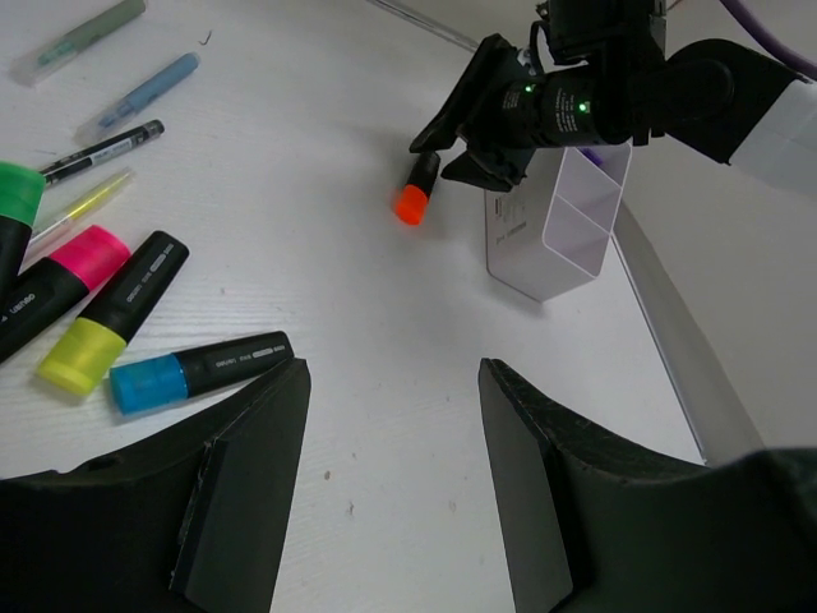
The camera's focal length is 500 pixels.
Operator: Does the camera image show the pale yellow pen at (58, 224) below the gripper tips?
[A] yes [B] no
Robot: [B]
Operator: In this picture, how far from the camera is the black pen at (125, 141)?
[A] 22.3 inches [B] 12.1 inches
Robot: [B]
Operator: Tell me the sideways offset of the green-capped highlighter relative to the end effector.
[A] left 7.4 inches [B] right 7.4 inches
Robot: [A]
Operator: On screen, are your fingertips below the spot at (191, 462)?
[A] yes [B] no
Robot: [B]
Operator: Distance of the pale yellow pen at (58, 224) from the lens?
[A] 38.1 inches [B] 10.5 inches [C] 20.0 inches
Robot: [B]
